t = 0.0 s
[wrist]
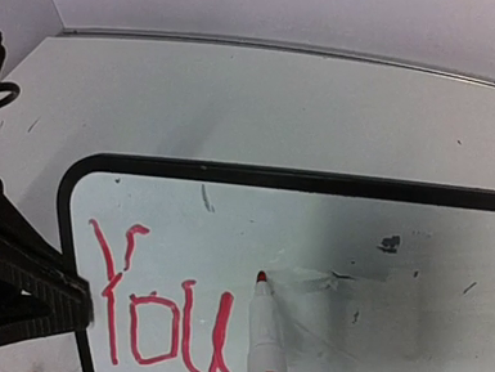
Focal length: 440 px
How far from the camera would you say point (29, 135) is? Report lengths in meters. About 0.510 m
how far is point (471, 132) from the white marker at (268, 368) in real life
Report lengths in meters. About 0.384 m
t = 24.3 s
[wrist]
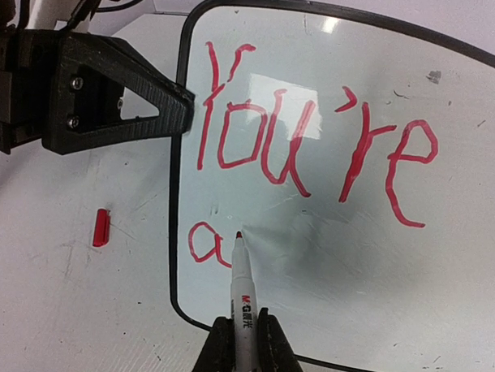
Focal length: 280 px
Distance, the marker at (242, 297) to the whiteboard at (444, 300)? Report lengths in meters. About 0.123 m
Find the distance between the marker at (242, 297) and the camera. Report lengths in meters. About 0.099 m
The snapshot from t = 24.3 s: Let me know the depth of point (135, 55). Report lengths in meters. About 0.133 m
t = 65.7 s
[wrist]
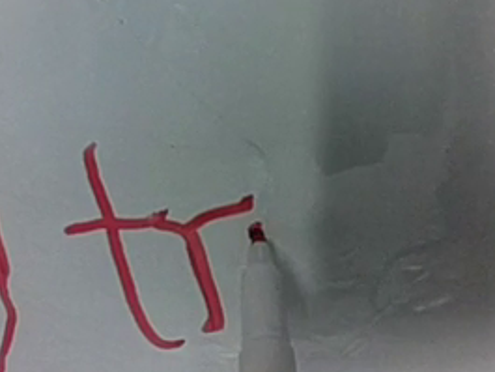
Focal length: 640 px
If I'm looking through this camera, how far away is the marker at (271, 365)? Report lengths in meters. About 0.106 m
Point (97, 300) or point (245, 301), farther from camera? Point (97, 300)
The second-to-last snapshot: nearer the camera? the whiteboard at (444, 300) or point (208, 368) Point (208, 368)
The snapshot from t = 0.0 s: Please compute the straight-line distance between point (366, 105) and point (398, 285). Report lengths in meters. About 0.342 m
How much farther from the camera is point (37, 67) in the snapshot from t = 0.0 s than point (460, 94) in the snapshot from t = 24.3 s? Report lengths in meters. 0.530 m
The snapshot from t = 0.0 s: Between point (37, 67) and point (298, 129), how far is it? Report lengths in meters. About 0.437 m
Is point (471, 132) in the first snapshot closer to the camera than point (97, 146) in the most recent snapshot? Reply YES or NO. NO
